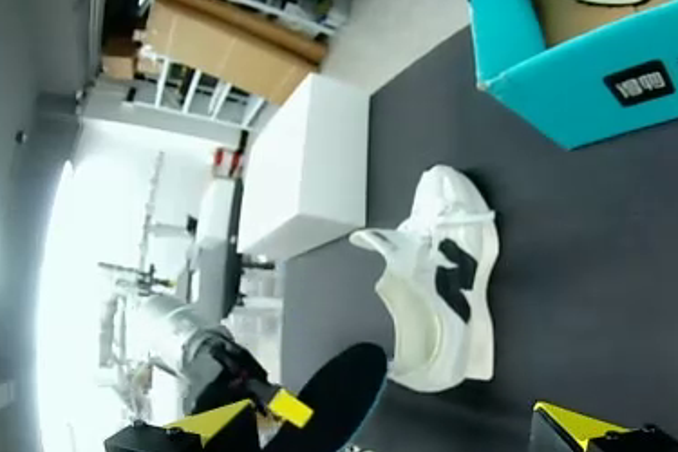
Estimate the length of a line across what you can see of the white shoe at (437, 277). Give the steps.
Physical size ≈ 24.4 cm
Endpoints: (413, 198), (469, 380)
Size in pixels = √((469 - 413)² + (380 - 198)²) = 190 px
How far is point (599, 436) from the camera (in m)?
0.077
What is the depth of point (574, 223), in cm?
37.9
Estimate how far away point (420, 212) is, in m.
0.466
